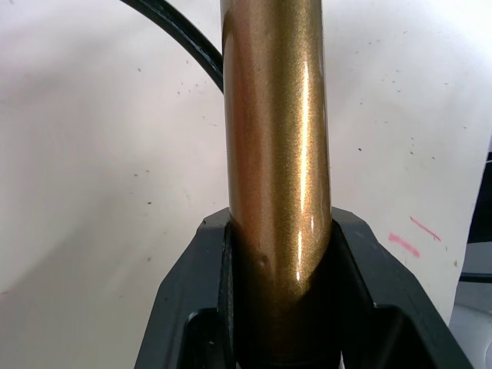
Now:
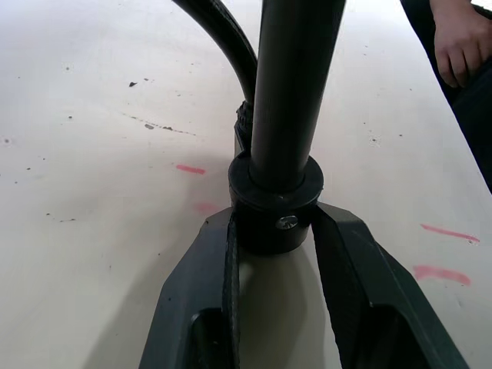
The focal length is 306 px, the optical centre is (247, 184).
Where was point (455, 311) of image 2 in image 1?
hidden
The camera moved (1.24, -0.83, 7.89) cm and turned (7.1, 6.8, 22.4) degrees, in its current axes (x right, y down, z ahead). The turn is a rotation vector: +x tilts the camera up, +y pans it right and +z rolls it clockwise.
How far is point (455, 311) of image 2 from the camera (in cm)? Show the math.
Match in image 1: hidden, so can't triangulate
Estimated depth ≈ 9.7 cm
